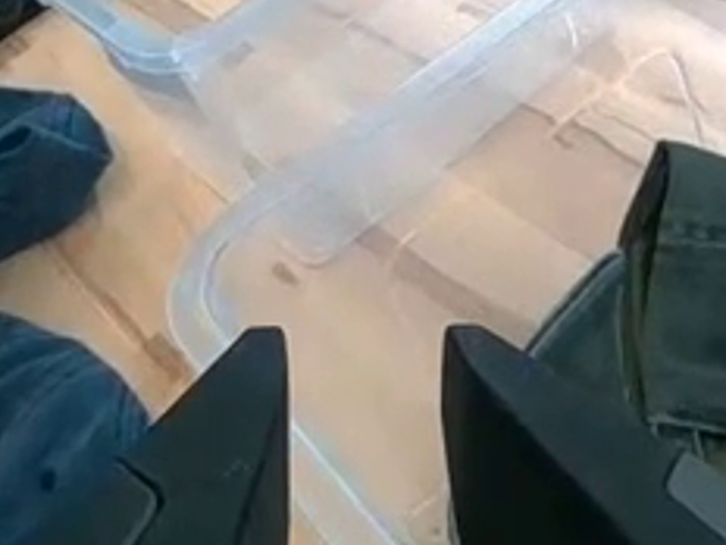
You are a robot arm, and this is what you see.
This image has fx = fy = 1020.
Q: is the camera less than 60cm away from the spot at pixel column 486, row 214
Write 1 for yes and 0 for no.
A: 1
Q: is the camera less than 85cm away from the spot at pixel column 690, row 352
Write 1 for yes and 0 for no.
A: 1
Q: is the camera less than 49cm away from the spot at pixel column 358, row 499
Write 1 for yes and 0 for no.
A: 1
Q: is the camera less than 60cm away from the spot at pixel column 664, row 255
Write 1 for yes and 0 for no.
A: 1
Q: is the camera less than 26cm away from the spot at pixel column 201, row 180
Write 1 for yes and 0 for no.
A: 0
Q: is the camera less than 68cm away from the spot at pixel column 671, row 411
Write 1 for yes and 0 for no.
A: 1
